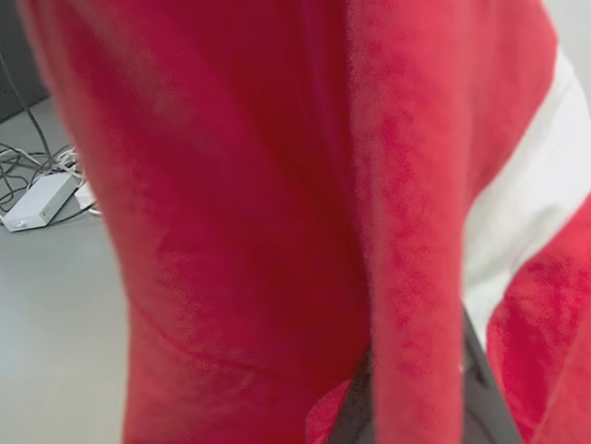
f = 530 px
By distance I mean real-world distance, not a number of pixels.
How far off is the spot at (50, 395) from the spot at (80, 200)? 0.57 m.
How far off is the spot at (44, 134) from the spot at (71, 423)? 1.16 m.
How far off is the spot at (587, 41) from the spot at (17, 119)? 1.80 m.
From the camera's point of view, is the spot at (587, 41) or the spot at (50, 395) farther away? The spot at (50, 395).
